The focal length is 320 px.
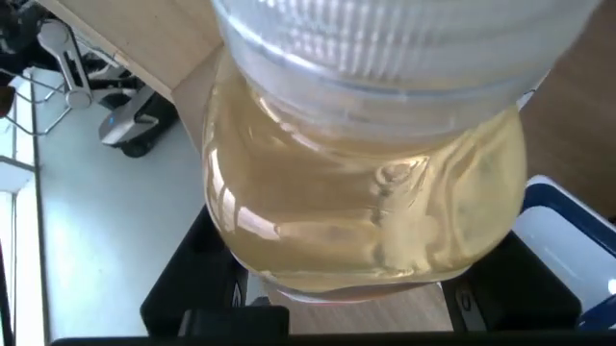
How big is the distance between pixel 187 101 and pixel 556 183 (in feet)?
1.735

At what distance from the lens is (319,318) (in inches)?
11.64

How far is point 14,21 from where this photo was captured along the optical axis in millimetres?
1063

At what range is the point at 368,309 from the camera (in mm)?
283

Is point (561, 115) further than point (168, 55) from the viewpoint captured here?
No

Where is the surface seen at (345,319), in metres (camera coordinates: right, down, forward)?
(0.035, 0.136, 0.286)

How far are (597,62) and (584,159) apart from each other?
0.107 metres

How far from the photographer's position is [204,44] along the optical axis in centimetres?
57.4

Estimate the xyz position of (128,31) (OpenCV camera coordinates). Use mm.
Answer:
(-287, -225, 505)

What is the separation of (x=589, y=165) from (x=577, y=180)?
0.055ft

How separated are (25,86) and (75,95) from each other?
1402 mm

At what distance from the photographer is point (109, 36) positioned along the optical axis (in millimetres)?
499

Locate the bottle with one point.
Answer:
[366,192]

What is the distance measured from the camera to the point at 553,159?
0.911 feet

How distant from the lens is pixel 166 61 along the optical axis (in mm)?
565

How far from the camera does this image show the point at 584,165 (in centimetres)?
26.5

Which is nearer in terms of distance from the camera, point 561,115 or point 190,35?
point 561,115

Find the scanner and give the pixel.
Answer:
(570,235)
